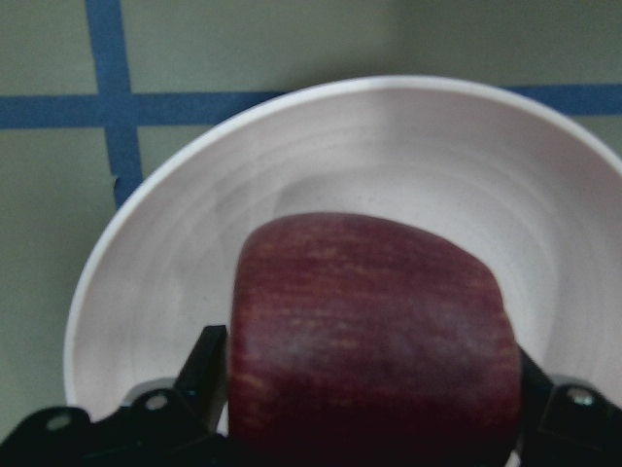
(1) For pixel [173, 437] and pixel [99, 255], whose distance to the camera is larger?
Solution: Pixel [99, 255].
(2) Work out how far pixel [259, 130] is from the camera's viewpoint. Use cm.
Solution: 12.2 centimeters.
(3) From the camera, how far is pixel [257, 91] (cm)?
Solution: 14.0 centimeters.
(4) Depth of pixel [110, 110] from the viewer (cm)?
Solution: 13.9 centimeters.
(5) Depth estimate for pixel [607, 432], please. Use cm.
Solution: 9.1 centimeters.
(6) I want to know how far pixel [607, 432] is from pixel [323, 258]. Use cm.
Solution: 6.7 centimeters.
